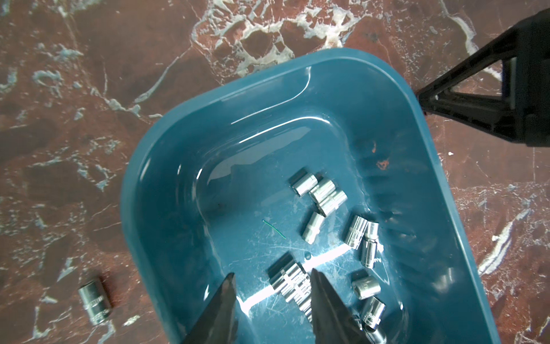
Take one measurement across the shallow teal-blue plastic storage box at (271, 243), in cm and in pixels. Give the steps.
Real span ≈ 16.7 cm
Endpoints: (146, 287), (447, 183)
Apparent span = √((447 − 146)² + (287 − 183)²) = 318 px
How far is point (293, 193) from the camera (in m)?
0.164
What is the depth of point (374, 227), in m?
0.166
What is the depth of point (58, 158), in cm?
13.6
